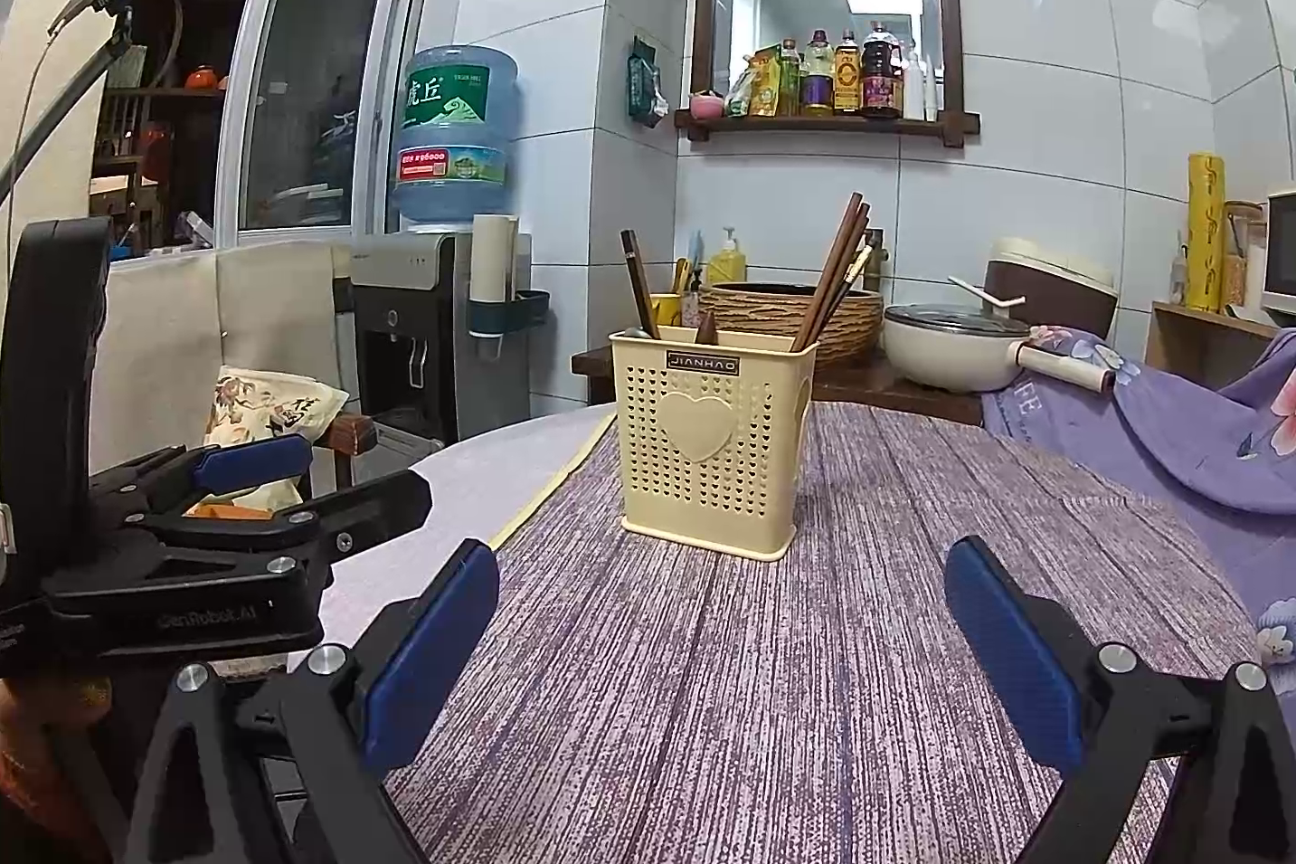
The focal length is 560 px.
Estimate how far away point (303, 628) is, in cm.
8.9
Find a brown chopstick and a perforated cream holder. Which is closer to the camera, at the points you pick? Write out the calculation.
Brown chopstick: pixel (630, 242), depth ≈ 43.9 cm
Perforated cream holder: pixel (711, 422), depth ≈ 38.3 cm
Compare the depths: 38.3 < 43.9
Closer to the camera: perforated cream holder
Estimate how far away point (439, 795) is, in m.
0.167
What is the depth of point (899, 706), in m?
0.242
